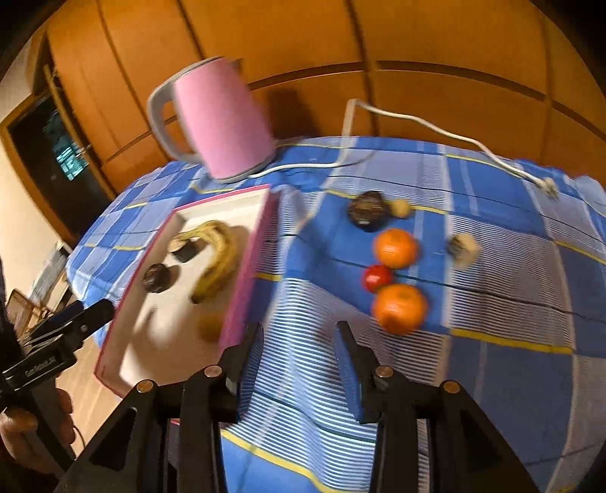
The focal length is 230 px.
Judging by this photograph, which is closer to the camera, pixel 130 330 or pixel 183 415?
pixel 183 415

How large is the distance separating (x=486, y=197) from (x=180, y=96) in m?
0.500

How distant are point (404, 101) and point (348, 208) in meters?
0.293

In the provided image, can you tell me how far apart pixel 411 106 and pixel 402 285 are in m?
0.380

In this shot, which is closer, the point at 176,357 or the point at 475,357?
the point at 475,357

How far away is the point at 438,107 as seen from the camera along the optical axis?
0.987ft

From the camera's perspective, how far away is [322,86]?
36.9 cm

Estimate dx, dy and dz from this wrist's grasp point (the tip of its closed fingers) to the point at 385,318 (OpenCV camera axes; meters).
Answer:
(0.064, 0.003, 0.033)

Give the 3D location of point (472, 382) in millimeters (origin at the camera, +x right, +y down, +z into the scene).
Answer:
(135, 91, 125)

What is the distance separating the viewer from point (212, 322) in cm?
19.2

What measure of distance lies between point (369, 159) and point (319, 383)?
0.339 meters

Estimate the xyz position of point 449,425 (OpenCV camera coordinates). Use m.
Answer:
(0.045, 0.048, 0.046)

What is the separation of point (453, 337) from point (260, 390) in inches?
6.42

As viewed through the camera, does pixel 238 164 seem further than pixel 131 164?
No

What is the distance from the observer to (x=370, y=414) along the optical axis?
2.49 inches

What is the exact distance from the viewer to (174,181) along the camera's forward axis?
0.540 metres

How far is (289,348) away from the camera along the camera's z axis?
0.174 meters

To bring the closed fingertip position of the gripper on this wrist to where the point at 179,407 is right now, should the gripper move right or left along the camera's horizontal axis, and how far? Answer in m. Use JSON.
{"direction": "left", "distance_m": 0.041}

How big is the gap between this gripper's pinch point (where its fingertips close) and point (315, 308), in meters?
0.049

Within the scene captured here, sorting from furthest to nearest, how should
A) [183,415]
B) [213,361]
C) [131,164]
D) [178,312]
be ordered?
[131,164], [178,312], [213,361], [183,415]

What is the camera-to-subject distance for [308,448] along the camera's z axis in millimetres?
126

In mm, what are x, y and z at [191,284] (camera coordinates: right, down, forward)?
(-128, 24, 259)

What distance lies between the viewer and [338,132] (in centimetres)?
44.0

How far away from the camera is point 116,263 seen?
37.3 centimetres

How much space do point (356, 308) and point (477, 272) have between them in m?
0.133

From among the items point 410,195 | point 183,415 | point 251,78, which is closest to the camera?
point 183,415

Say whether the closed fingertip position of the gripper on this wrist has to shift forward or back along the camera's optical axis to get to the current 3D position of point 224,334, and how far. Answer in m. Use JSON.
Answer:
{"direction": "forward", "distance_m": 0.043}
